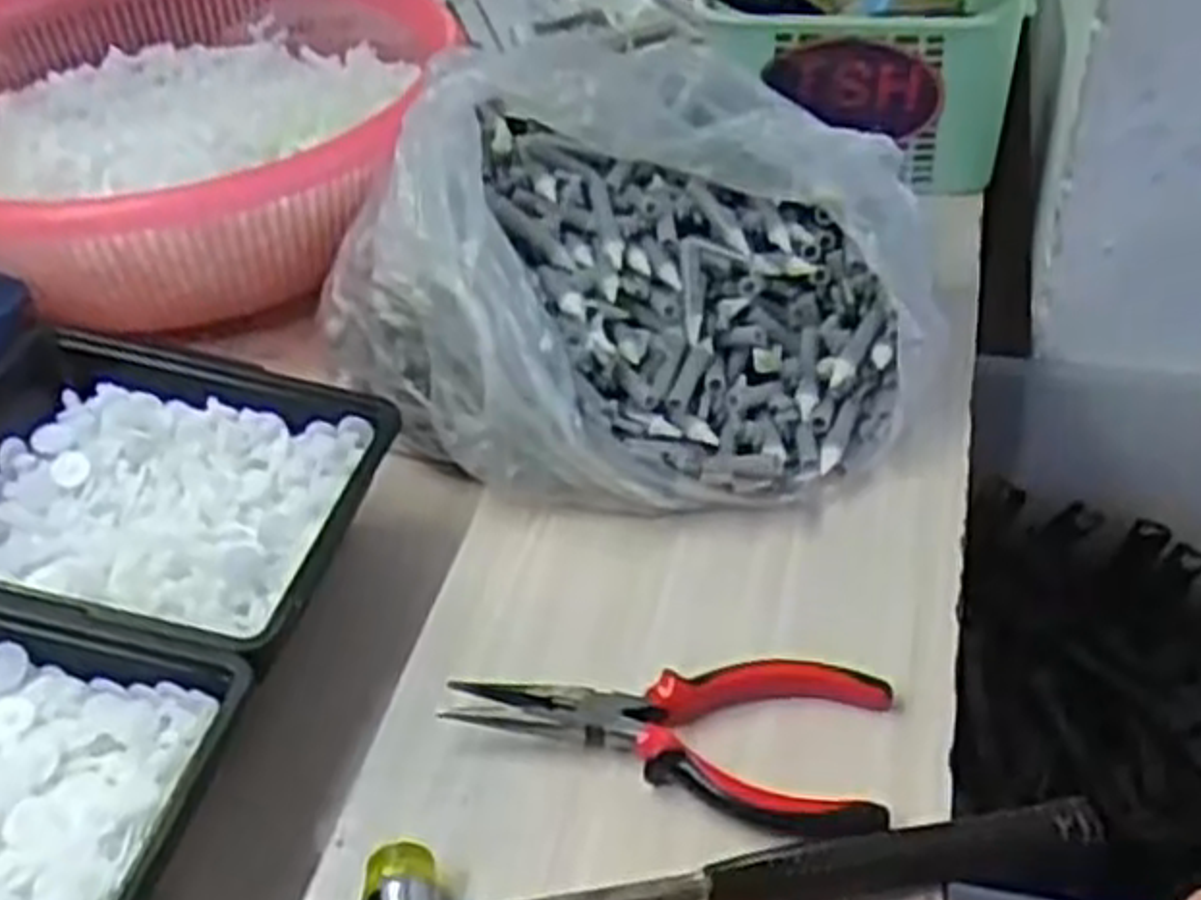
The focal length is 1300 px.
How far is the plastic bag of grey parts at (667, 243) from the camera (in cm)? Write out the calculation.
Edges: (320, 314), (942, 314)
True size ≈ 28.4 cm
Size in the image = 942 − 320 = 622 px
Distance = focal length × true size ÷ size in the image = 1300 × 28.4 ÷ 622 = 59.4 cm
